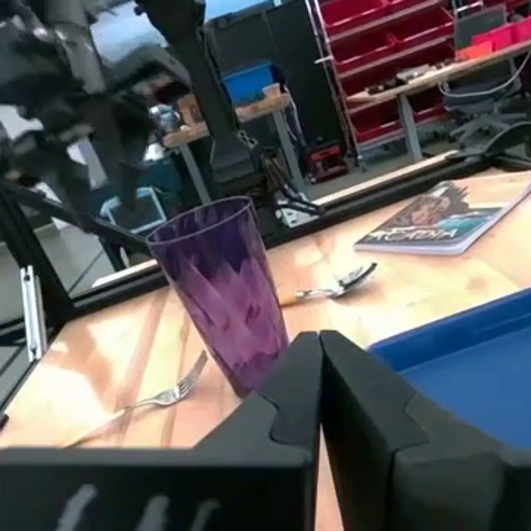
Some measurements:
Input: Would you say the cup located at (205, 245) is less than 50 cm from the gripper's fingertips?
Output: yes
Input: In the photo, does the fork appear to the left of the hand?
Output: yes
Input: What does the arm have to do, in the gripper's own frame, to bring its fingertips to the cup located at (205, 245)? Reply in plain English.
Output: It's 5.7 cm left, 5.0 cm down and 23.1 cm forward in the gripper's frame.
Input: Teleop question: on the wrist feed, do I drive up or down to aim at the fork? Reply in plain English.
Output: Go down.
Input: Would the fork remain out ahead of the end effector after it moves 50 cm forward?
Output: no
